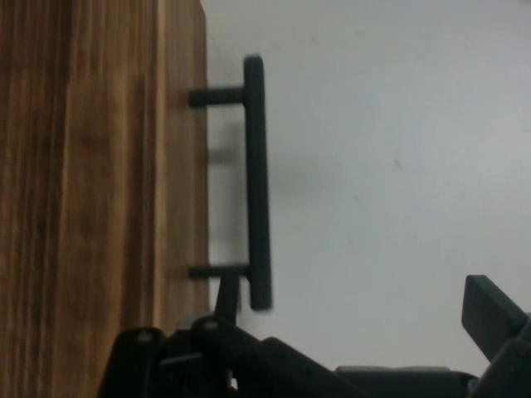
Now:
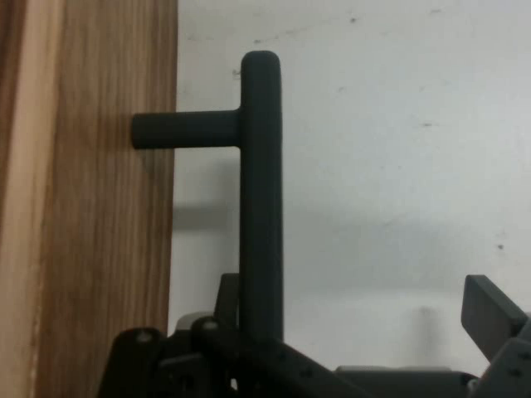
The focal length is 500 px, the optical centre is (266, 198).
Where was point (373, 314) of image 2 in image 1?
[329, 201]
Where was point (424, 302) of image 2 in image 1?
[357, 193]
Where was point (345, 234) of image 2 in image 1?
[313, 159]
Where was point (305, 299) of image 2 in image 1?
[291, 196]
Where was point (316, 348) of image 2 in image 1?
[298, 222]
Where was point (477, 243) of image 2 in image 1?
[386, 160]
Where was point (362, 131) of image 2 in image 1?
[322, 101]
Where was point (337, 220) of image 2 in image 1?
[308, 152]
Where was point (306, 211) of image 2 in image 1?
[291, 148]
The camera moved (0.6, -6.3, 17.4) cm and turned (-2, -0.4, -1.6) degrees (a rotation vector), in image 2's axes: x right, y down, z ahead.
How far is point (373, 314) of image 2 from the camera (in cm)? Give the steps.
Match in image 1: (329, 201)
Lens distortion: small
Corrected for the turn = (329, 201) rotated by (2, 0.4, 1.6) degrees = (333, 185)
Parallax in y = 185 - 314 = -129 px
Pixels from centre = 185 - 198 = -13 px
Depth = (focal length × move down - pixels from centre × move ahead) / parallax = (500 × (-6.3) - (-13) × 17.4) / (-129) = (-3150 - (-226.2)) / (-129) = -2923.8 / (-129) = 22.7 cm
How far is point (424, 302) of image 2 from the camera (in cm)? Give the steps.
Match in image 1: (357, 193)
Lens distortion: small
Corrected for the turn = (357, 193) rotated by (2, 0.4, 1.6) degrees = (361, 178)
Parallax in y = 178 - 302 = -124 px
Pixels from centre = 178 - 198 = -20 px
Depth = (focal length × move down - pixels from centre × move ahead) / parallax = (500 × (-6.3) - (-20) × 17.4) / (-124) = (-3150 - (-348)) / (-124) = -2802 / (-124) = 22.6 cm
